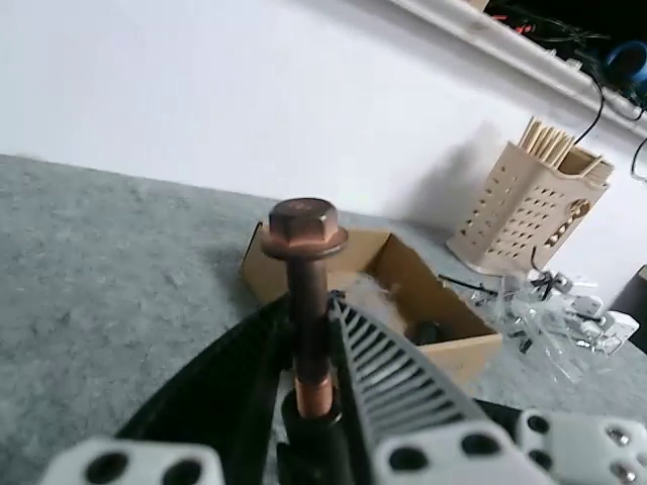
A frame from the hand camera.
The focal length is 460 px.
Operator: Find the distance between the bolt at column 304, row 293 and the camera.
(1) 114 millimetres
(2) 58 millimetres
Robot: 1
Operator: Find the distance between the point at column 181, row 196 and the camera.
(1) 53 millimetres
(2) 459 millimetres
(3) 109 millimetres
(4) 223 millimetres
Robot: 2
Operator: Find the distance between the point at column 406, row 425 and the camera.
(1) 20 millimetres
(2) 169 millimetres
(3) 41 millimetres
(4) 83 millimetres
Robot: 4
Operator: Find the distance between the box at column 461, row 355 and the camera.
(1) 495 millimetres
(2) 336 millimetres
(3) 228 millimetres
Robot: 2
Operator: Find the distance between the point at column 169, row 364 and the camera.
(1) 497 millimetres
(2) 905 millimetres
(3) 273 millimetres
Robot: 3
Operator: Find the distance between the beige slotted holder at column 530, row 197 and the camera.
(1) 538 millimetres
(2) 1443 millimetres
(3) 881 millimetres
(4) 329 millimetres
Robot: 1
